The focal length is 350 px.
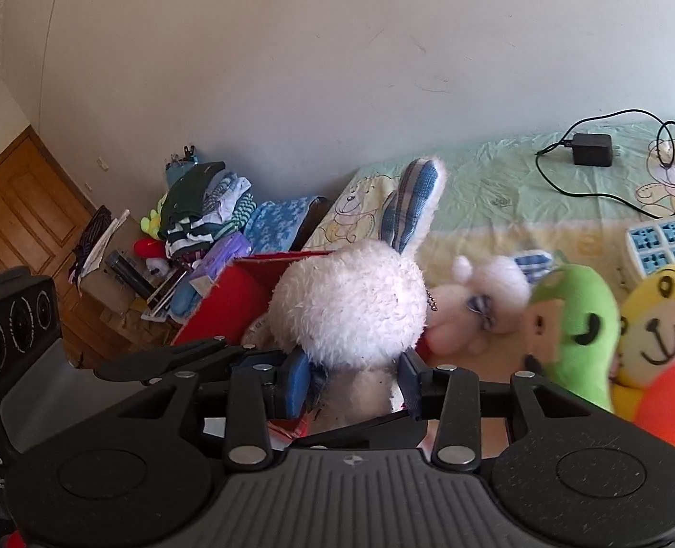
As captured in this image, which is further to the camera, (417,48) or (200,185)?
(200,185)

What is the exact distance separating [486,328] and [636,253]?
0.184 meters

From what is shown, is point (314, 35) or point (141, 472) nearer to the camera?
point (141, 472)

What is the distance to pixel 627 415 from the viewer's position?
194 mm

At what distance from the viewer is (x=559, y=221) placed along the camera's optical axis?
400 mm

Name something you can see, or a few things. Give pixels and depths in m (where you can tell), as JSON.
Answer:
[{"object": "yellow tiger", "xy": [673, 340]}, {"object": "small white rabbit", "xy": [477, 307], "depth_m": 0.321}, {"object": "green plush", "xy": [572, 331], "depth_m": 0.193}, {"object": "white plush rabbit", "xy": [353, 313], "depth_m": 0.121}, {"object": "wooden door", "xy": [23, 208]}, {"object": "green sheet", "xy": [497, 184], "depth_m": 0.522}]

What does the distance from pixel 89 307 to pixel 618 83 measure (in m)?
3.086

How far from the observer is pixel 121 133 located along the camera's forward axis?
49.66 inches

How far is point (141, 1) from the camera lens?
26.34 inches

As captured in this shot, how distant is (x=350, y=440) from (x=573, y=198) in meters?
0.467

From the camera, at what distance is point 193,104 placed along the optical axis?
93.3 centimetres

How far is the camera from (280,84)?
0.749 meters

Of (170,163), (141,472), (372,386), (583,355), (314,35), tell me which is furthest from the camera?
(170,163)

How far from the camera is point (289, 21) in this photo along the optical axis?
601 millimetres

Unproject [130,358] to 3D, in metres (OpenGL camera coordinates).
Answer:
(-0.114, -0.047, -0.168)

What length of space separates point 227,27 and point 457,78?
1.785 feet

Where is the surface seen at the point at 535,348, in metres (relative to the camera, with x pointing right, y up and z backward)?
(0.139, -0.054, -0.220)

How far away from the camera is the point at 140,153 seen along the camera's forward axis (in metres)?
1.314
